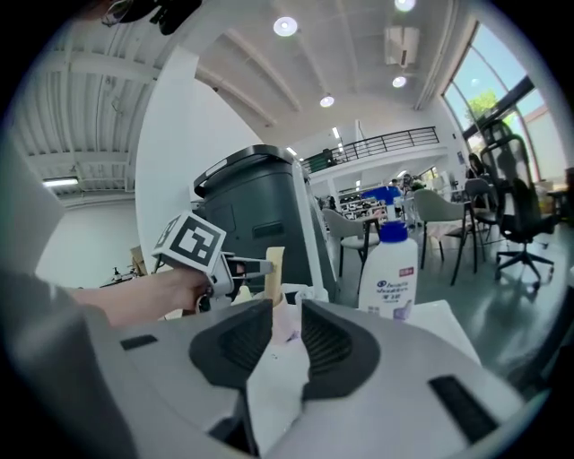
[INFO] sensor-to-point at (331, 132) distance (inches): 185.3
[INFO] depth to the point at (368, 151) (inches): 169.7
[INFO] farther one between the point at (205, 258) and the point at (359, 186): point at (359, 186)
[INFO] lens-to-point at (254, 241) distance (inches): 20.6
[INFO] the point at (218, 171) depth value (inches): 19.2
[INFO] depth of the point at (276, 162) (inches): 19.5
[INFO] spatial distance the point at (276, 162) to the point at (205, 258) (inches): 18.1
